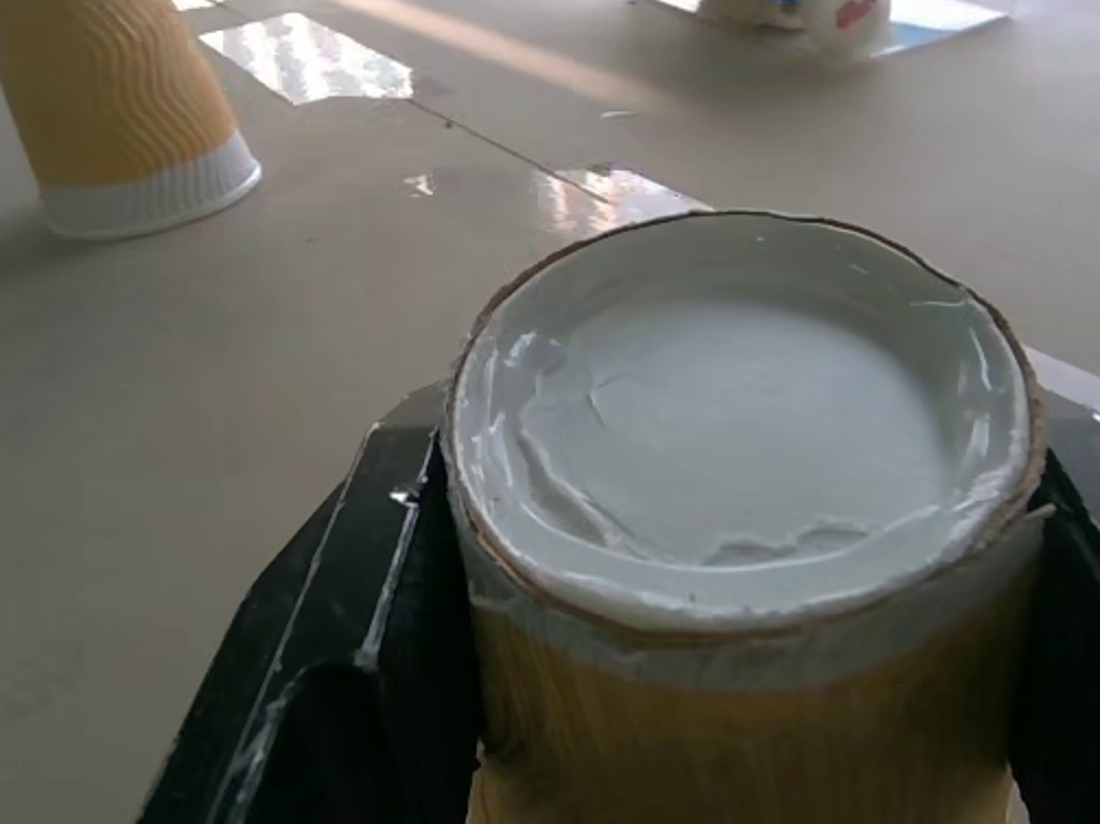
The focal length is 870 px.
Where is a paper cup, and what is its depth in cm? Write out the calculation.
Position in the image: (125, 119)
Opposite edges: (14, 115), (198, 52)
Span in pixels = sqrt((198 - 14)**2 + (115 - 52)**2) = 194 px
Real span ~ 6.1 cm
Depth = focal length * real span / span in pixels = 870 * 6.1 / 194 = 27.4 cm
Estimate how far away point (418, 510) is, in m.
0.067
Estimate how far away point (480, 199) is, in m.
0.293
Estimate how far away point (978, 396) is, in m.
0.072
